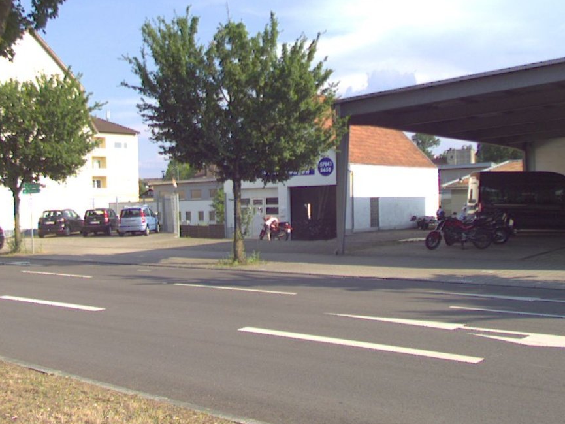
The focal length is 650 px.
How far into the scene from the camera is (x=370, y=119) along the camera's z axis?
2256 centimetres

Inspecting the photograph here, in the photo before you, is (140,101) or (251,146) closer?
(251,146)

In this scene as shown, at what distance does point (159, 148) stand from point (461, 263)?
955 centimetres

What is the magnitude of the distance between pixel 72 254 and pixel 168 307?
1689 cm

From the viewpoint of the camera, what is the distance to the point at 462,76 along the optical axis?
60.9ft

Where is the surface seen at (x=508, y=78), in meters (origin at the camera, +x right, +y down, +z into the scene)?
(5.97, -3.45, 18.12)

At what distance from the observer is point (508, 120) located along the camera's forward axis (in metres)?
25.9

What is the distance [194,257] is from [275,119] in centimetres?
680

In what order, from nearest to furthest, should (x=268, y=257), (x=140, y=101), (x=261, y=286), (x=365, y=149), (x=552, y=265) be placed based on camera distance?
(x=261, y=286)
(x=552, y=265)
(x=140, y=101)
(x=268, y=257)
(x=365, y=149)

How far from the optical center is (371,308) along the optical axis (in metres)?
10.4

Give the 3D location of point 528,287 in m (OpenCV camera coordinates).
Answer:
(4.77, 1.42, 13.31)

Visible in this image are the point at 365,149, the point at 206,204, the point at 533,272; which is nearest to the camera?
the point at 533,272

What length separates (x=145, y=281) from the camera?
15.2 m

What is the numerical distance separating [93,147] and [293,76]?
12.2 m

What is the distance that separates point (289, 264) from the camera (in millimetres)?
19109

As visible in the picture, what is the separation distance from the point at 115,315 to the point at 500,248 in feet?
53.1

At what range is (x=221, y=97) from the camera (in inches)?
749

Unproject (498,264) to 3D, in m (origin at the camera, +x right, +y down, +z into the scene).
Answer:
(5.54, 1.32, 17.58)

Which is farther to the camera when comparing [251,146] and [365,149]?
[365,149]

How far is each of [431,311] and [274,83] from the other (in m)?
9.43

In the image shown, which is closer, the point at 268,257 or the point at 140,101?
the point at 140,101

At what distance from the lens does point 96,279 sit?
628 inches

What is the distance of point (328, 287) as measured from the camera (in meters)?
13.6
